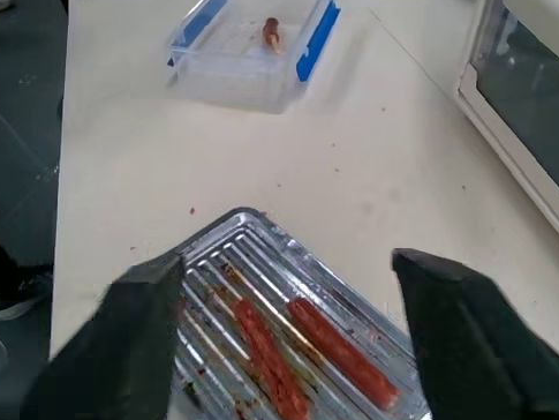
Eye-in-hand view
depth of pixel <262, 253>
35.5 cm.
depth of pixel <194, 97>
51.0 cm.
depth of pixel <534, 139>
34.6 cm.
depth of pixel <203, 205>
40.0 cm.
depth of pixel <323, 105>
48.8 cm.
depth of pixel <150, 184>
42.4 cm.
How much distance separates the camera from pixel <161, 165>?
44.1 cm.
